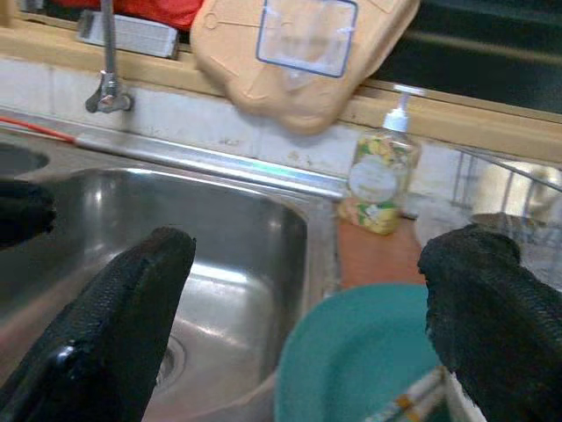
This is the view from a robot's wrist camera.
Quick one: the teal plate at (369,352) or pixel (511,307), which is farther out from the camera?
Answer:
the teal plate at (369,352)
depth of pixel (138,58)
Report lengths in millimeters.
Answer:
around 585 millimeters
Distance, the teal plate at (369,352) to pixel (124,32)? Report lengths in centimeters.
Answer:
around 62.0 centimeters
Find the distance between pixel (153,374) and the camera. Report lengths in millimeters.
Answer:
around 78 millimeters
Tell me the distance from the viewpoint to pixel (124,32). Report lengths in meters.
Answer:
around 0.589 meters
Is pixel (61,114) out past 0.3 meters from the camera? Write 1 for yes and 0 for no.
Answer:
1
